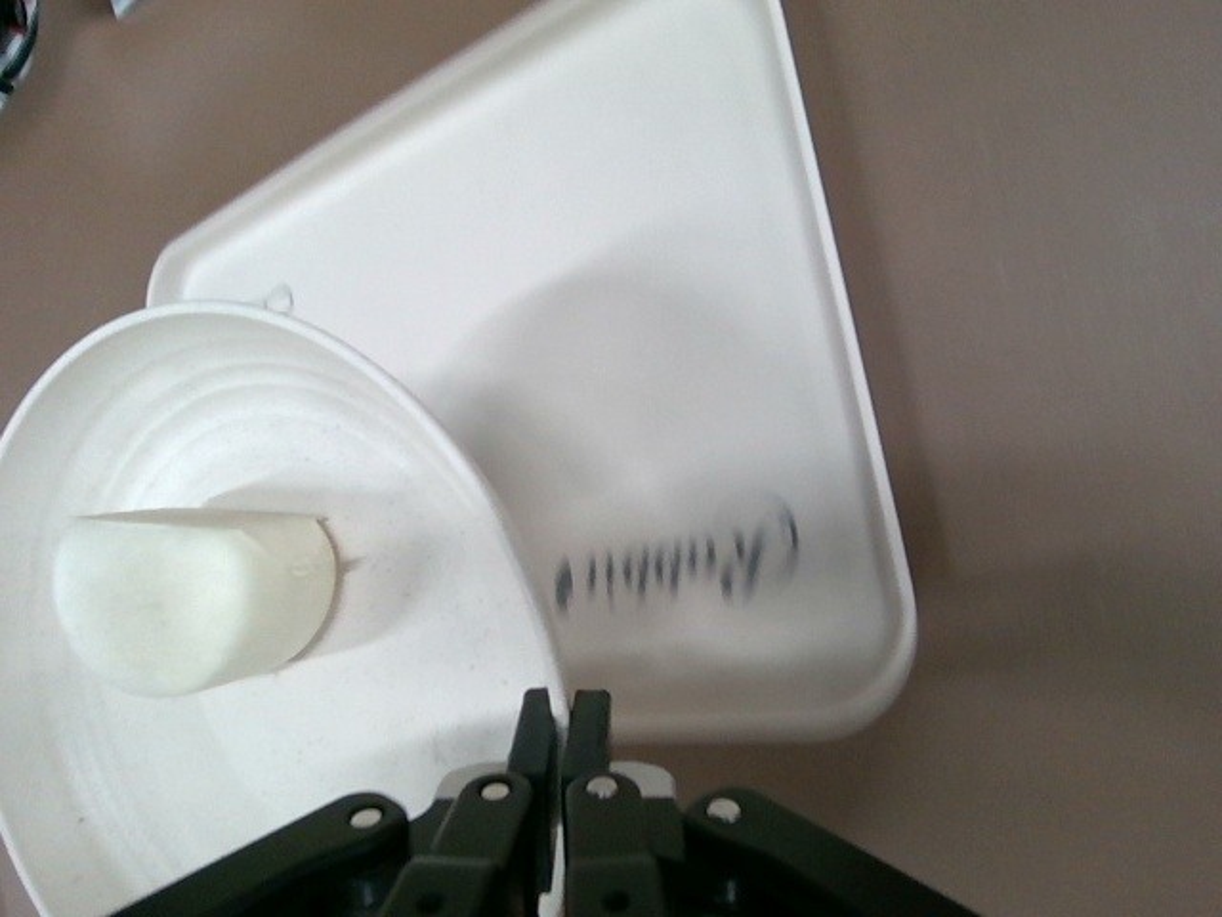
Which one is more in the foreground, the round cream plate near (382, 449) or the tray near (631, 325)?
the round cream plate

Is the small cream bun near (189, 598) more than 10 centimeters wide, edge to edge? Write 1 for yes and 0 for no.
0

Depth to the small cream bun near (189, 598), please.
~16.4 centimeters

